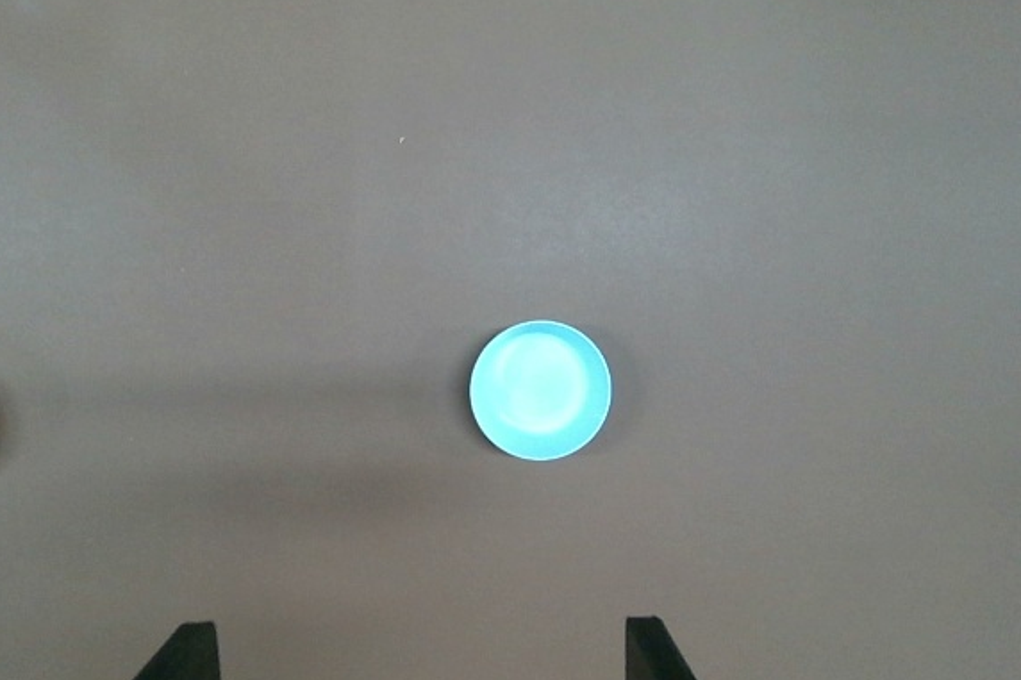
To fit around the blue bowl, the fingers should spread 5 inches.
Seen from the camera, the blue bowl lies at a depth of 24 inches.
